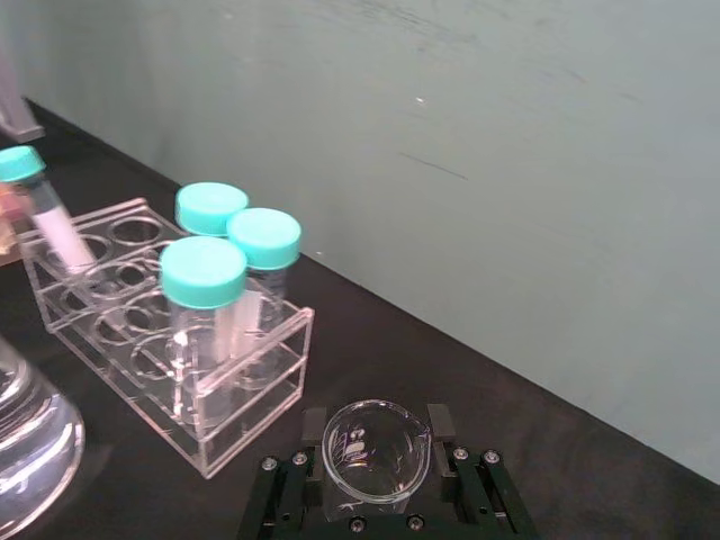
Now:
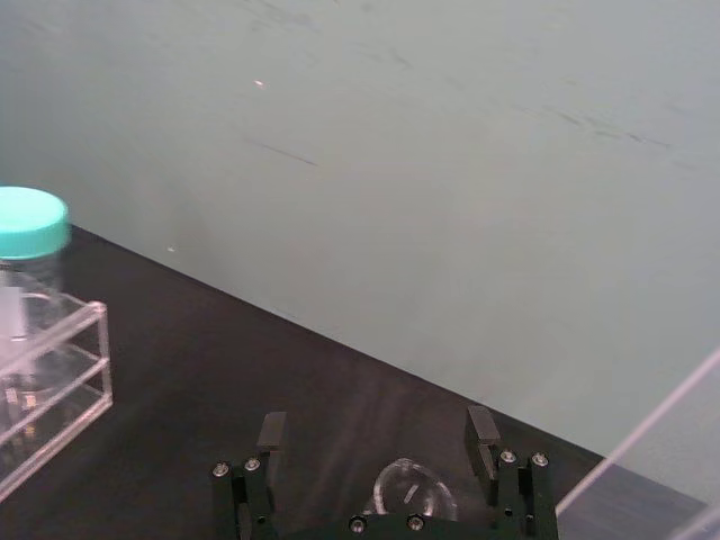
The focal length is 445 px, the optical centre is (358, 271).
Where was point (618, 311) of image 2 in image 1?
out of view
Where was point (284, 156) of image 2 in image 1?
[437, 171]
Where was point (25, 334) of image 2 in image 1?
[256, 330]
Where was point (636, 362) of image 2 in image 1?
out of view
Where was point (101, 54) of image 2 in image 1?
[280, 77]
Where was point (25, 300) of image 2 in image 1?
[261, 303]
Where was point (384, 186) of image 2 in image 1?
[540, 205]
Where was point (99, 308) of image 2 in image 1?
[309, 314]
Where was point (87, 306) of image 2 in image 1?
[300, 311]
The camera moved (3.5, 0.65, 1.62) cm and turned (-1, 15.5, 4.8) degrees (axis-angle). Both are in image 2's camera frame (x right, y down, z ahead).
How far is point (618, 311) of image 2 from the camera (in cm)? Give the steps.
Match in image 1: out of view, so can't triangulate
Depth by eye ≈ 64.4 cm
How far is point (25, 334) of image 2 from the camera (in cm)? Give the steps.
Match in image 1: (256, 330)
Lens distortion: small
Without the rotation = (256, 330) rotated by (1, -15.5, -4.8) degrees = (124, 343)
Disparity in x = 124 − 25 = 99 px
Pixels from centre = 124 − 358 = -234 px
Depth = (focal length × move right − pixels from centre × move ahead) / disparity = (445 × 3.5 − (-234) × 1.62) / 99 = (1557.5 − (-379.08)) / 99 = 1936.58 / 99 = 19.6 cm
